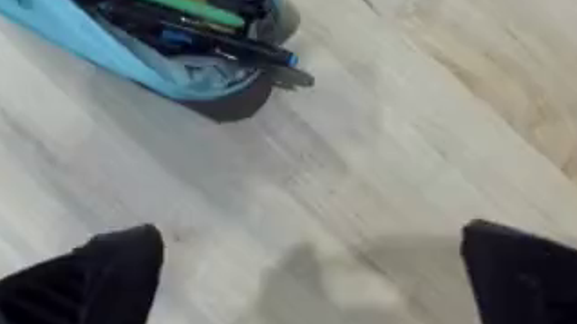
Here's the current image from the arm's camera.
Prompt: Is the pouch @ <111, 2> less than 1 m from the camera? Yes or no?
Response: Yes

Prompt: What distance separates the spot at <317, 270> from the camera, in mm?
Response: 450 mm

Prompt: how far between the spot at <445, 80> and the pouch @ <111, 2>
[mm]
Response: 229 mm

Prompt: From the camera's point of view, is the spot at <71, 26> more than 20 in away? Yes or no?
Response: No

